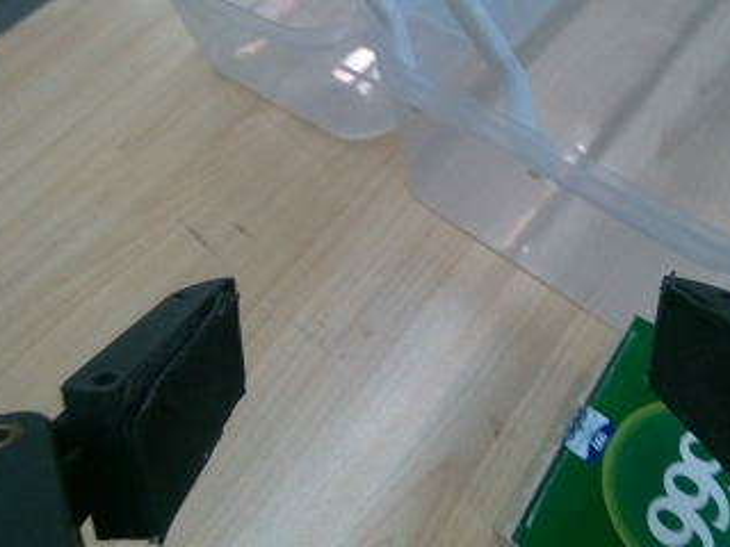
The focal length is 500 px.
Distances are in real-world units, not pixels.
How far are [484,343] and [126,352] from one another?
204mm

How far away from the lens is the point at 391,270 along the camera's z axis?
275mm

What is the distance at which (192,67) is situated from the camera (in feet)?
1.218

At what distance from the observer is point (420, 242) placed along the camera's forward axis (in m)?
0.279

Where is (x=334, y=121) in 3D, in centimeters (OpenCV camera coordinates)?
(-1.8, -9.3, 30.6)

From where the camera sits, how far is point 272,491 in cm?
23.6

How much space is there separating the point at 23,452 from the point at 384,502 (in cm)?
19.2

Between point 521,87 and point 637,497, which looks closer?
point 637,497

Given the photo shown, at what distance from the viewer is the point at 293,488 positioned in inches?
9.23

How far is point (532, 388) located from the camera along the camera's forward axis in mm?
235

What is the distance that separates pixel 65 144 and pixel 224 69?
123 millimetres

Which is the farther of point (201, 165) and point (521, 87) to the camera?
point (201, 165)

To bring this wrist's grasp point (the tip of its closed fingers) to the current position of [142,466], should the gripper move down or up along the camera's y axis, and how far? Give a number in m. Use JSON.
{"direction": "down", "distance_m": 0.017}

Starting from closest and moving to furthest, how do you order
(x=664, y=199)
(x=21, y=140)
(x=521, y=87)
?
(x=521, y=87)
(x=664, y=199)
(x=21, y=140)

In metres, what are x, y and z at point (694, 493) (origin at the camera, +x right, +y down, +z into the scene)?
(0.098, 0.065, 0.140)

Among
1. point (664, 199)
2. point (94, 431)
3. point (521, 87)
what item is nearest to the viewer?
point (94, 431)

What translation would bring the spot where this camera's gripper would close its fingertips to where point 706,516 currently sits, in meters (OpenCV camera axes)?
(0.083, 0.063, 0.024)

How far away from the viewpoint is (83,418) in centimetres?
6.3

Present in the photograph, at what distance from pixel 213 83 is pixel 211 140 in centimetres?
5.3

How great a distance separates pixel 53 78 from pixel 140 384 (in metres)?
0.417

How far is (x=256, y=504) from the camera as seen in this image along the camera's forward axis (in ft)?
0.769

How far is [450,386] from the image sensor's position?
0.796 ft

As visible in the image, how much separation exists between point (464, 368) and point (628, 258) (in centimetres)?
10.7

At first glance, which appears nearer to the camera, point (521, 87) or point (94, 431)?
point (94, 431)

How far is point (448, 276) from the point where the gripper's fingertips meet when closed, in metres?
0.158

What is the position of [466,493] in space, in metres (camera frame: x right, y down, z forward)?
(0.046, 0.100, 0.221)

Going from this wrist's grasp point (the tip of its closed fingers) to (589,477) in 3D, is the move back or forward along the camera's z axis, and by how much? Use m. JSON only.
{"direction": "forward", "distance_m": 0.034}
